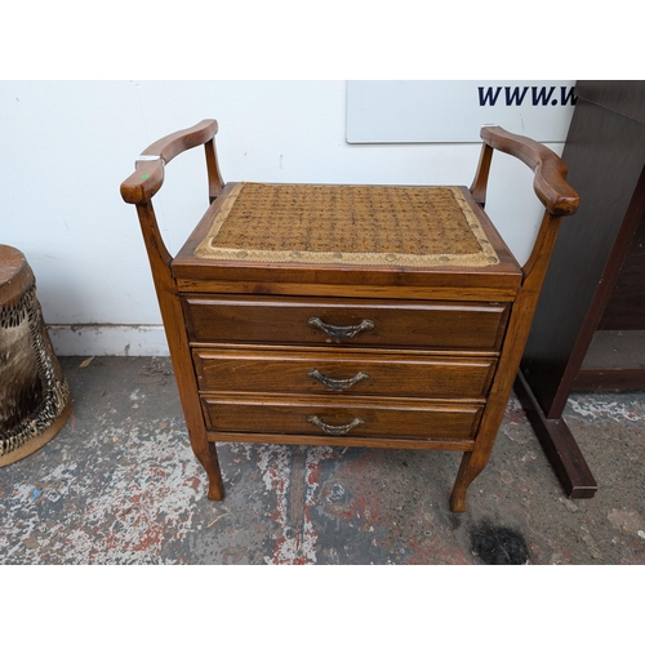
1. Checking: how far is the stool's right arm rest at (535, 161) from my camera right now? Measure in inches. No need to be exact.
36
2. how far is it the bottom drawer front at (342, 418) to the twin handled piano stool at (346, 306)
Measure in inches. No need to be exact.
9
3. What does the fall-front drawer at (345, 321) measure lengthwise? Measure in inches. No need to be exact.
19
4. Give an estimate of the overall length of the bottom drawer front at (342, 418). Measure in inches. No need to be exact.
19
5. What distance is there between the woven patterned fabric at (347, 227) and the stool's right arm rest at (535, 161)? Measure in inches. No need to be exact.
12
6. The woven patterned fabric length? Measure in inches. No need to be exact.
17
